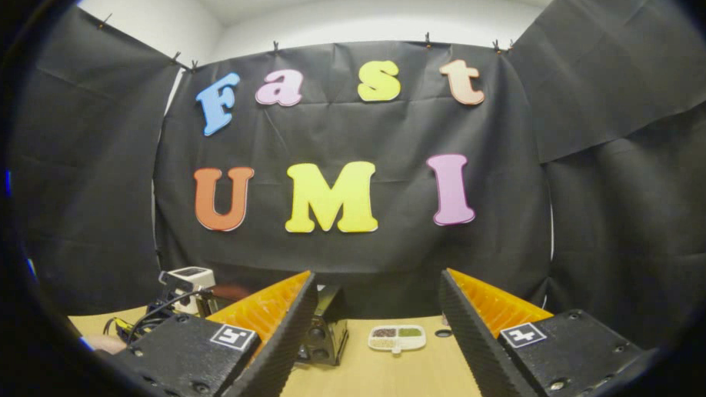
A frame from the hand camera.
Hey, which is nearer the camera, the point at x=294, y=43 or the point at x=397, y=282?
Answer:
the point at x=397, y=282
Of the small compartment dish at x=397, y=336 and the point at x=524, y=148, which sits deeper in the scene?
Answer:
the point at x=524, y=148
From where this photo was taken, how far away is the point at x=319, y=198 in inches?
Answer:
37.8 in
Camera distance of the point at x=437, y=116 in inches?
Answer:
36.5 in
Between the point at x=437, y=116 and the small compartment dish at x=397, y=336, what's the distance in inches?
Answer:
36.5 in
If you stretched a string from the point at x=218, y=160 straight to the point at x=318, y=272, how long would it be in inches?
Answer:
27.1 in
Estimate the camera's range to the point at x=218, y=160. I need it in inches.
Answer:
38.5 in
